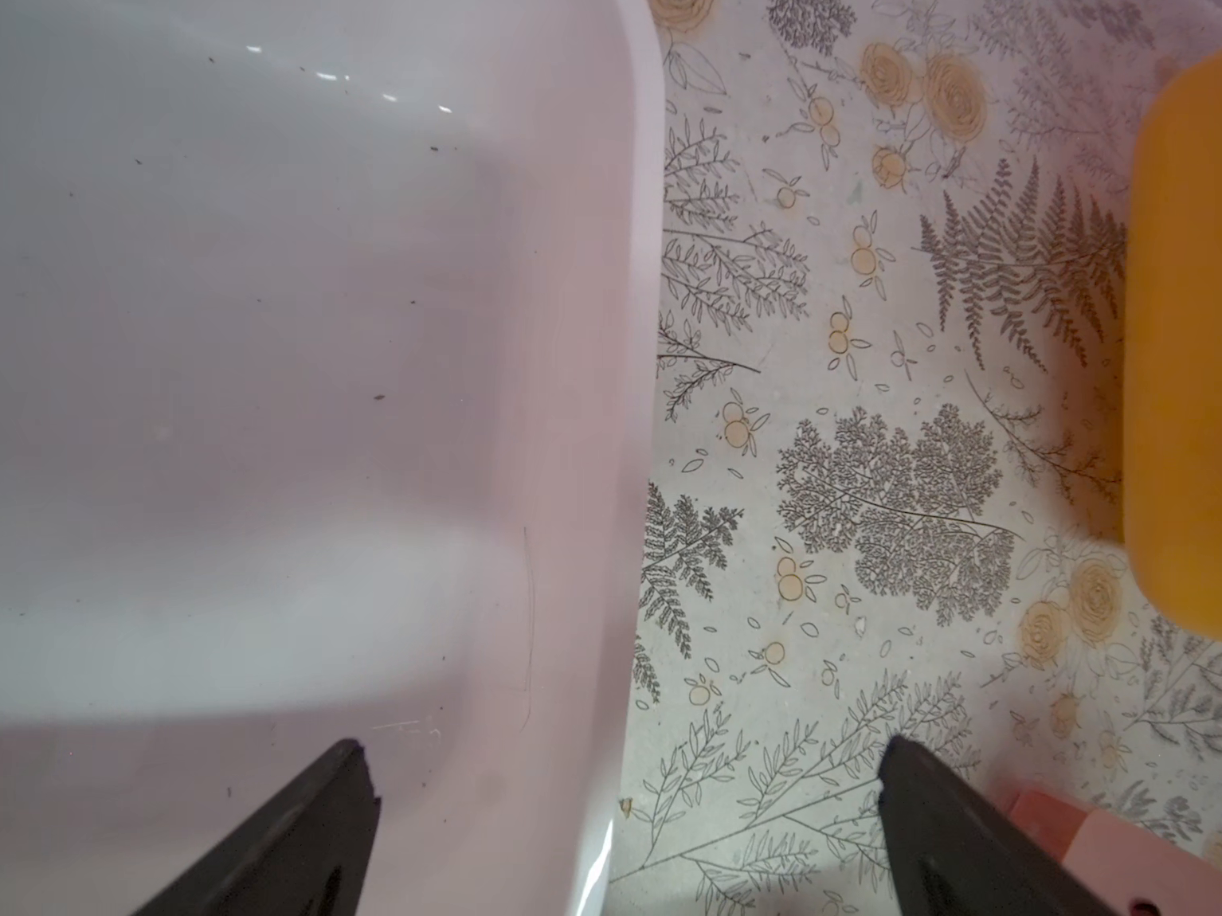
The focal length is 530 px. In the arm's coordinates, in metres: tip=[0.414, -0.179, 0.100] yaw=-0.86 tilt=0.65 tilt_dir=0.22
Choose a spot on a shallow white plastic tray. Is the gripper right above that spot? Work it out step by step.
Shallow white plastic tray: at (273, 201)
Going straight down, the gripper lands at: (547, 646)
Offset right in the picture ≈ -0.081 m
Offset up in the picture ≈ 0.125 m
Picture right, in the arm's axes = (cos(yaw), sin(yaw)) = (cos(-0.86), sin(-0.86)) = (0.652, -0.758)
Picture up, in the arm's axes = (-sin(yaw), cos(yaw)) = (0.758, 0.652)
Move = offset right × picture right + offset up × picture up = -0.081 × (0.652, -0.758) + 0.125 × (0.758, 0.652) = (0.042, 0.143) m
New position = tip + move = (0.414, -0.179) + (0.042, 0.143) = (0.456, -0.036) m
Distance to move = √(0.042² + 0.143²) = 0.149 m
Lined up (within 0.02 m)? 0.149 ≥ 0.02, so no
